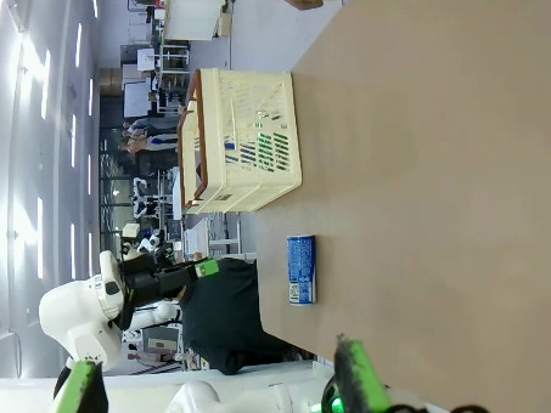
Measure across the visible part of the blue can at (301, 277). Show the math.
Physical size ≈ 13.1 cm
Opposite edges: (301, 236), (301, 304)
Size in pixels = 304 - 236 = 68 px
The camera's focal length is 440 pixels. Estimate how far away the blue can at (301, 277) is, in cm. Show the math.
Distance = focal length × physical size / size in pixels = 440 × 13.1 / 68 = 84.8 cm
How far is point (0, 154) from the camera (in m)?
3.43
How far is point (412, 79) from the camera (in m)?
0.49
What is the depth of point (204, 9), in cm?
465.3
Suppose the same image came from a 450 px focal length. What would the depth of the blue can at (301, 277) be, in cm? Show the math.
Distance = focal length × physical size / size in pixels = 450 × 13.1 / 68 = 86.7 cm
